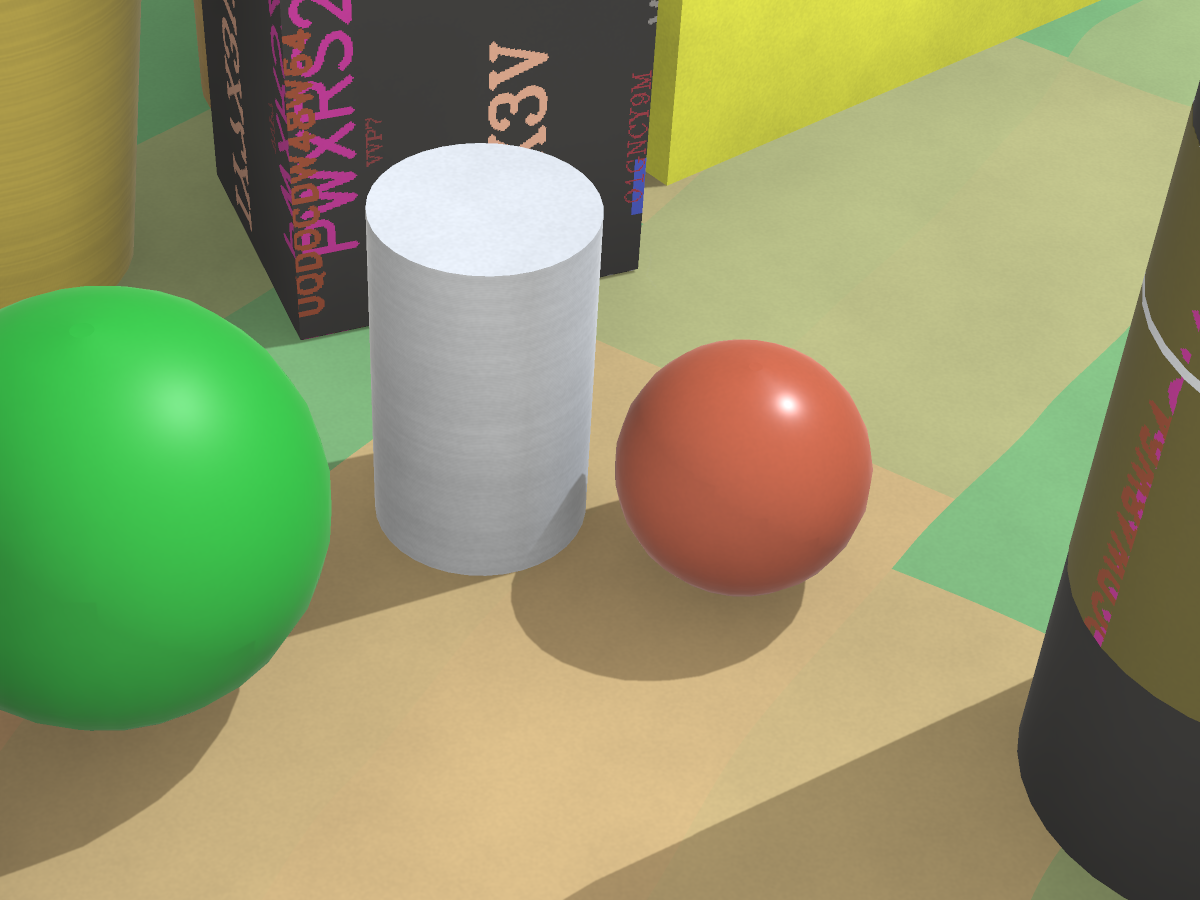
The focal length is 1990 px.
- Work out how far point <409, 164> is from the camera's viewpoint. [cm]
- around 32.2 cm
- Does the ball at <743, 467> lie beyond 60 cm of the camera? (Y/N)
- N
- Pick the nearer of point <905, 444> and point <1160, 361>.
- point <1160, 361>
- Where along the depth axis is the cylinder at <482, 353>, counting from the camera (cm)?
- around 30.9 cm
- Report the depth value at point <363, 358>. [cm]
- around 38.4 cm
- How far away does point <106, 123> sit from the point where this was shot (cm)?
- around 36.8 cm
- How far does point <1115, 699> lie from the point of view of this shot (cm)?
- around 27.9 cm
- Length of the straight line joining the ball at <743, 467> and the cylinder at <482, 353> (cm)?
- around 4.4 cm
